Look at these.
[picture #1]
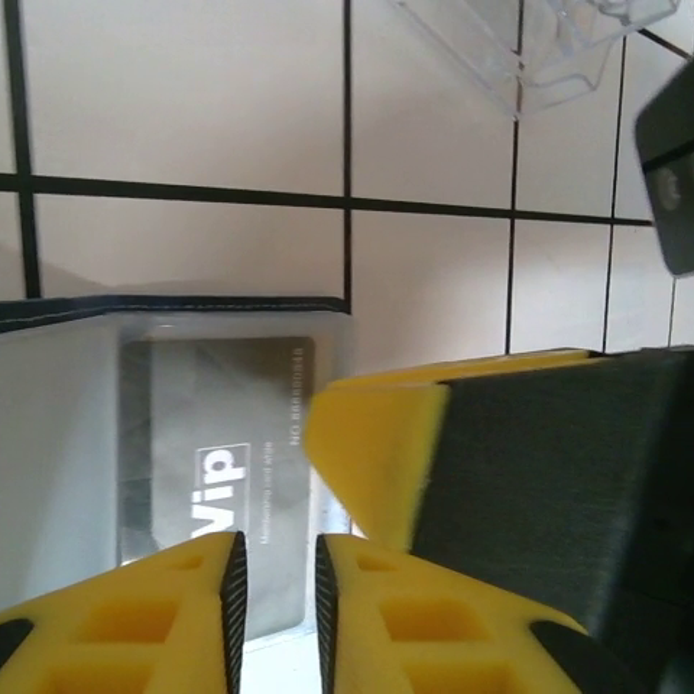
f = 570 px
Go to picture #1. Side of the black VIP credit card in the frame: left.
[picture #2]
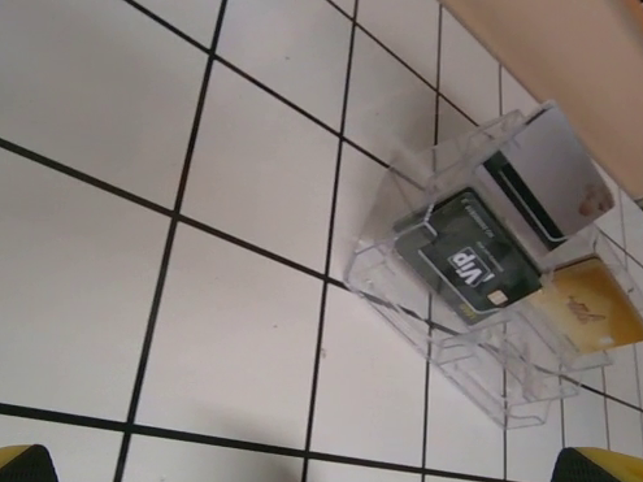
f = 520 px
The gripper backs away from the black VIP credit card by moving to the left.
